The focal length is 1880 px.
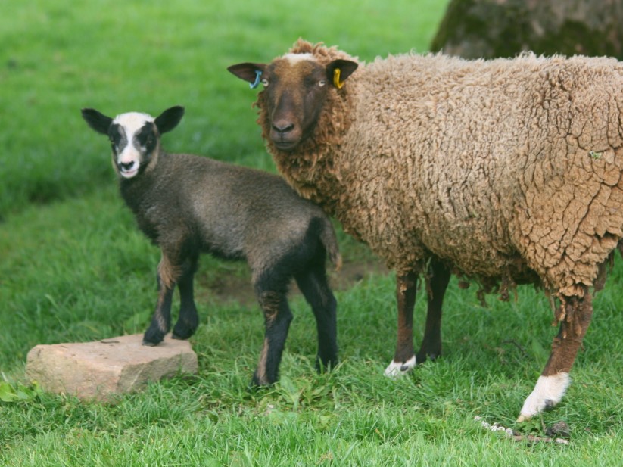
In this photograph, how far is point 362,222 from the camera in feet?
36.6

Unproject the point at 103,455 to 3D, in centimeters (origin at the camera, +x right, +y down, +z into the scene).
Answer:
(-97, 104, 880)

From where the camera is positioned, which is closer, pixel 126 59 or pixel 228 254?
pixel 228 254

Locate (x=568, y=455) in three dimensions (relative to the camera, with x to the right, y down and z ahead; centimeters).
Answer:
(112, 96, 817)

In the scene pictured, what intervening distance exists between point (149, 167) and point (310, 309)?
2469 millimetres

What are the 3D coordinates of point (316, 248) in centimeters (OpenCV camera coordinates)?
(3, 9, 1111)

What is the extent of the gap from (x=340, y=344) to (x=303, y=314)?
1343mm

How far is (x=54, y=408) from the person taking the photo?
10616 millimetres

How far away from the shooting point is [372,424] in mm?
9289

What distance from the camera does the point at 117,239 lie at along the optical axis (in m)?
15.9

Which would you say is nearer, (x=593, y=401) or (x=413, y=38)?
(x=593, y=401)

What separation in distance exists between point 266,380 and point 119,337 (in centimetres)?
177

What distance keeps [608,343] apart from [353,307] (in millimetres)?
2548

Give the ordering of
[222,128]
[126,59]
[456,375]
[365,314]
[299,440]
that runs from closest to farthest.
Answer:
[299,440]
[456,375]
[365,314]
[222,128]
[126,59]

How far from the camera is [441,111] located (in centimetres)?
1049

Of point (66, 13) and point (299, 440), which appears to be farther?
point (66, 13)

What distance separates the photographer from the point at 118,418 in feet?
33.6

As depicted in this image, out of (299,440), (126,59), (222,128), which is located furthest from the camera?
(126,59)

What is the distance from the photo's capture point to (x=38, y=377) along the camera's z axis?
36.4 feet

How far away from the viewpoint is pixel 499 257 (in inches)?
400

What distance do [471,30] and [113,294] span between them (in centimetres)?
457

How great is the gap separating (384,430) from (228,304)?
17.5 feet

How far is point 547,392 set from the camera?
9.63m
